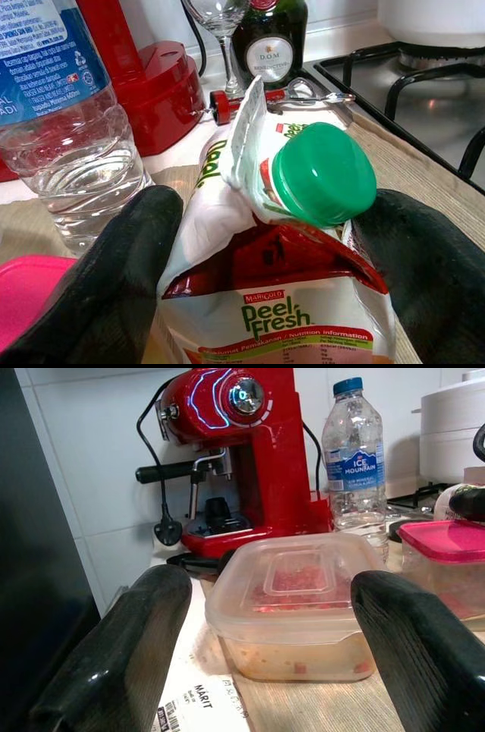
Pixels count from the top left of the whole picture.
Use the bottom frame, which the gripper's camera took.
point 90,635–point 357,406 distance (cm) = 34.8
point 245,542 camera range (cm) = 47.2
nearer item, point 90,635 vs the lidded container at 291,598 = point 90,635
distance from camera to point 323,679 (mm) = 207
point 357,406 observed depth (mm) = 325
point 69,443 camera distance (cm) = 58.2
